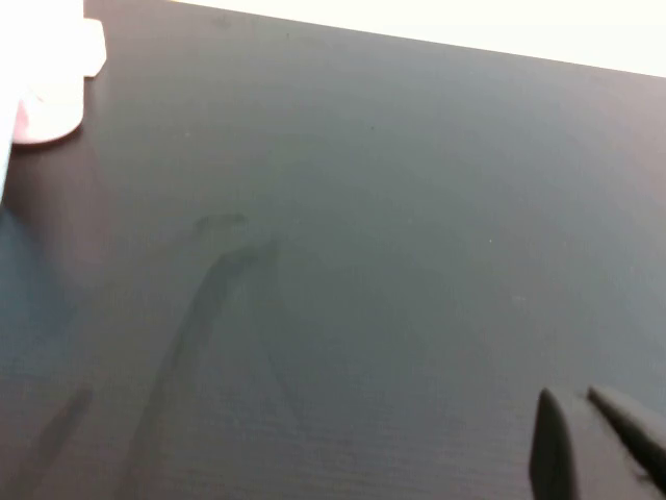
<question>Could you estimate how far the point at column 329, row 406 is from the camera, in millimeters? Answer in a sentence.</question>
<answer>The point at column 329, row 406 sits about 196 millimeters away.</answer>
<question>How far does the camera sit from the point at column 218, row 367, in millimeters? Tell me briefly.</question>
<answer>Approximately 201 millimeters.</answer>
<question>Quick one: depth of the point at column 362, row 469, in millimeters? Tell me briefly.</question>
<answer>About 183 millimeters.</answer>
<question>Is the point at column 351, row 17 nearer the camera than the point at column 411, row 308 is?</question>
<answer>no</answer>
